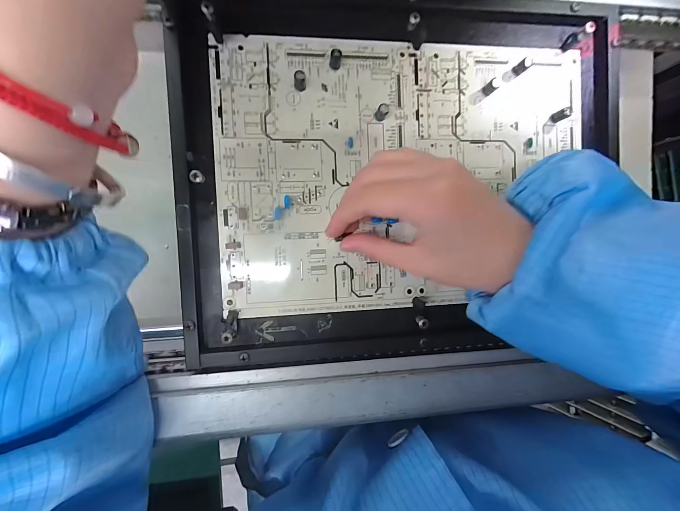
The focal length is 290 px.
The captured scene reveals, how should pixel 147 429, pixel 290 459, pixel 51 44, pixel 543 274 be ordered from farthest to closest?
pixel 290 459 > pixel 147 429 > pixel 543 274 > pixel 51 44

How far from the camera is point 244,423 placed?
7.86 inches

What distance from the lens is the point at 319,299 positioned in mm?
217

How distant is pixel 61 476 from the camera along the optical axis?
0.127m

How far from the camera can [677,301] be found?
5.83 inches

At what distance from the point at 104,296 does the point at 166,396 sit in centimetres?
11.3

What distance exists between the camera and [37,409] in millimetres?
124

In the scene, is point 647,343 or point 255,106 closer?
point 647,343

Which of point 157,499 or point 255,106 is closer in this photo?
point 255,106

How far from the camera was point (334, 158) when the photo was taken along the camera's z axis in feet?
0.704

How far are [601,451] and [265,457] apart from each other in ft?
1.048

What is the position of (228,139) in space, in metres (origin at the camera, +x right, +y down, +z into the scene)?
(-0.078, -0.081, 0.204)

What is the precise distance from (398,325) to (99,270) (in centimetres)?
18.4

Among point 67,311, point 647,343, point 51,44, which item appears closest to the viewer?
point 51,44

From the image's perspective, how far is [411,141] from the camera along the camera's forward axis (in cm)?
22.2

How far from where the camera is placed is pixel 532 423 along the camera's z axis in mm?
225

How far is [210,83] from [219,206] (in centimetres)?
8.5

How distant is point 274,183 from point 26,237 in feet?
0.441

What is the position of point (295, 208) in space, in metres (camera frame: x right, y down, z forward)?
(-0.032, -0.034, 0.212)

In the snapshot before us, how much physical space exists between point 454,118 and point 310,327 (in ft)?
0.636

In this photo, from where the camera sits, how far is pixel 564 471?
0.610ft

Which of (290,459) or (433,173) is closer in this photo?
(433,173)

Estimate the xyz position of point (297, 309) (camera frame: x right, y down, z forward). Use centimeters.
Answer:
(-3.1, 4.0, 21.4)
